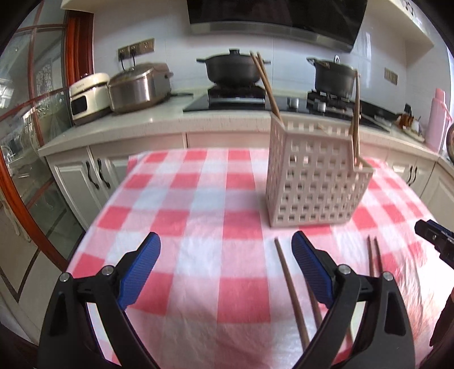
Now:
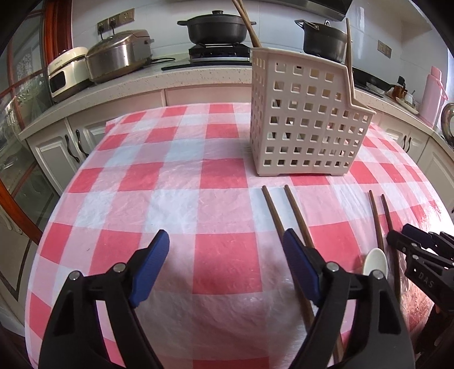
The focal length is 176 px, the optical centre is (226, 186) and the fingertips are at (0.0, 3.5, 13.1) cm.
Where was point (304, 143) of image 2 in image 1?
[312, 202]
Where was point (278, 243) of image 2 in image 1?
[285, 286]
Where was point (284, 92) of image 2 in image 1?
[297, 163]
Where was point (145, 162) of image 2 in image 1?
[172, 208]
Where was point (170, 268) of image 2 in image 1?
[198, 304]
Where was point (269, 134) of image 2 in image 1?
[283, 197]
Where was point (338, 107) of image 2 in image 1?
[343, 171]
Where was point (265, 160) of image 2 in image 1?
[278, 217]
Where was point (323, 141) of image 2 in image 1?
[328, 199]
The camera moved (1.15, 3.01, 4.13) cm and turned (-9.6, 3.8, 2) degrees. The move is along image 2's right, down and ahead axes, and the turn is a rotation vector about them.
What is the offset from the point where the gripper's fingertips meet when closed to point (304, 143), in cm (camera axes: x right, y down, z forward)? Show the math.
Same point in image 1: (312, 202)
Lens distortion: too large to triangulate
Estimated depth ~ 18.0 cm
Right of the camera ~ 8.9 cm
Down from the camera ~ -4.9 cm
From the fingertips = (right, down, depth) - fingertips = (8.9, -4.9, 18.0) - (0.0, 3.5, 13.1) = (8.9, -8.4, 4.9) cm
If I closed now, would that point be between the fingertips? no
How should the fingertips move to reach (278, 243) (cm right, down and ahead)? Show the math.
Same point in image 1: (285, 286)
Lens distortion: too large to triangulate
Estimated depth ~ 15.3 cm
Right of the camera ~ 4.9 cm
Down from the camera ~ 5.2 cm
From the fingertips = (right, down, depth) - fingertips = (4.9, 5.2, 15.3) - (0.0, 3.5, 13.1) = (4.9, 1.7, 2.2) cm
If I closed now, would that point be between the fingertips? no
